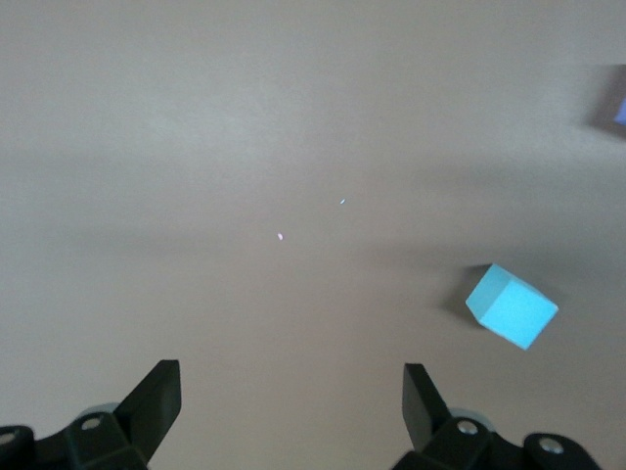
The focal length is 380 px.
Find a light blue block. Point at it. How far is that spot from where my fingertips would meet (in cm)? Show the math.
Where the fingertips would meet: at (292, 382), depth: about 16.4 cm
Light blue block: at (505, 304), depth: about 40.5 cm
Ahead = object depth - fingertip depth = 40.5 - 16.4 = 24.1 cm
Right of the fingertips: about 21.4 cm
Down from the fingertips: about 0.7 cm
Total distance = sqrt(ahead^2 + right^2 + down^2) = sqrt(24.1^2 + 21.4^2 + 0.7^2) = 32.2 cm
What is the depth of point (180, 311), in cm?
51.9
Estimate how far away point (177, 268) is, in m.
0.51
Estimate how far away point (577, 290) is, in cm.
45.2
